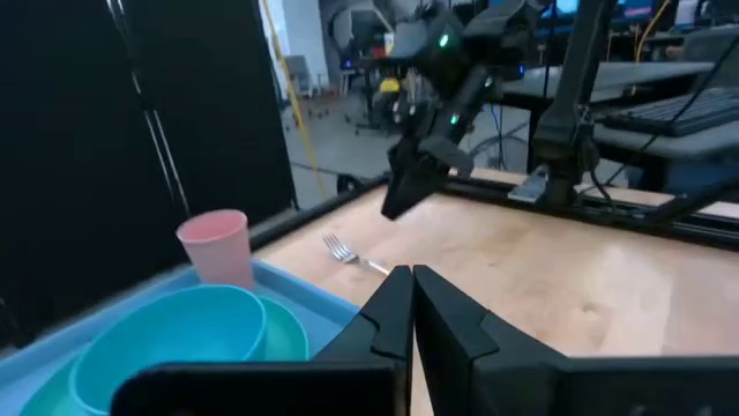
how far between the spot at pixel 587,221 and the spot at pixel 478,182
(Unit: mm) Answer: Straight line: 234 mm.
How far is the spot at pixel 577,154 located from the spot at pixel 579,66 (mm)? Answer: That's roughly 132 mm.
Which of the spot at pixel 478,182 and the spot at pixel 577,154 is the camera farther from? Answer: The spot at pixel 478,182 is farther.
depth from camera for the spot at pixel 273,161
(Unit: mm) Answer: Roughly 2849 mm from the viewpoint.
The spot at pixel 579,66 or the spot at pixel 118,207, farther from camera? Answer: Probably the spot at pixel 118,207.
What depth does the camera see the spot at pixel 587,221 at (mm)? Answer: It's 620 mm away.
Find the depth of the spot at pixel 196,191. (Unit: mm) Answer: I'd estimate 2422 mm.
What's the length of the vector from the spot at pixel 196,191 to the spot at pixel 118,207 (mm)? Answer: It comes to 458 mm.
